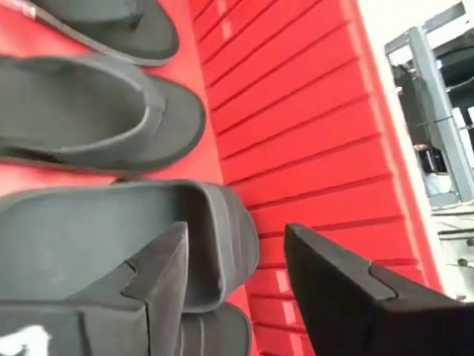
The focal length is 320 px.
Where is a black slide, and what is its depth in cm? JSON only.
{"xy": [72, 112], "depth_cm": 28.2}
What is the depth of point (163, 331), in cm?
7.1
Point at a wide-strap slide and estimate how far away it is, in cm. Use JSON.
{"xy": [125, 28], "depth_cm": 33.8}
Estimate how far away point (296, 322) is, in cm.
31.7
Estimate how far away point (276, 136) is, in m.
0.325
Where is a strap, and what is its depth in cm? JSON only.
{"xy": [106, 151], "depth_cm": 26.6}
